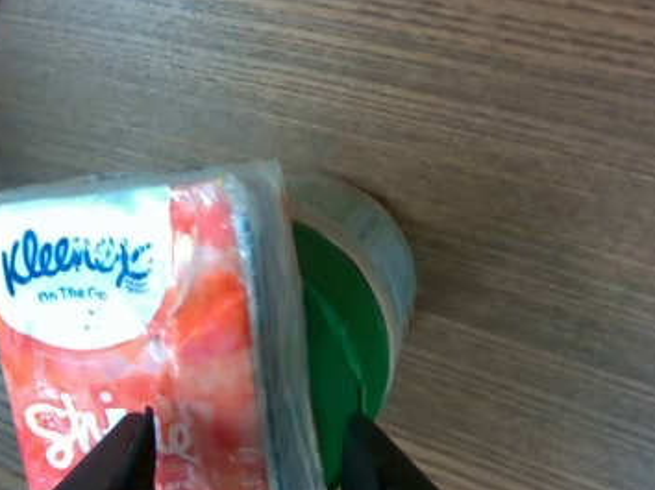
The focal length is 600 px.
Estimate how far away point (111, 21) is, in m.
0.206
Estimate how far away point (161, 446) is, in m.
0.099
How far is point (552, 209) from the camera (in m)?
0.169
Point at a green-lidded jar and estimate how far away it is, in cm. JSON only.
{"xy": [350, 241], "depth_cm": 13.7}
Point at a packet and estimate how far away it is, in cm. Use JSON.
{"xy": [132, 270], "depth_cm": 9.4}
